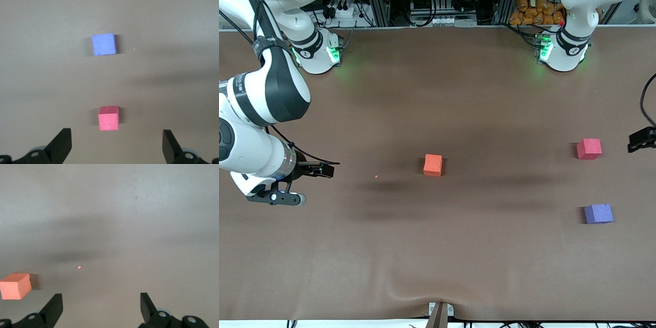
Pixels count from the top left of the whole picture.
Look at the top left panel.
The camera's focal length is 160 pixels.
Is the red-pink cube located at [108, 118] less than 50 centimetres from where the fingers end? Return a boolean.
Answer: True
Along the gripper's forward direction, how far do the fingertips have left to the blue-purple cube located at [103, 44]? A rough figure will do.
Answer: 29 centimetres
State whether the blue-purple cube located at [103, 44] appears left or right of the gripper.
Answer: Left
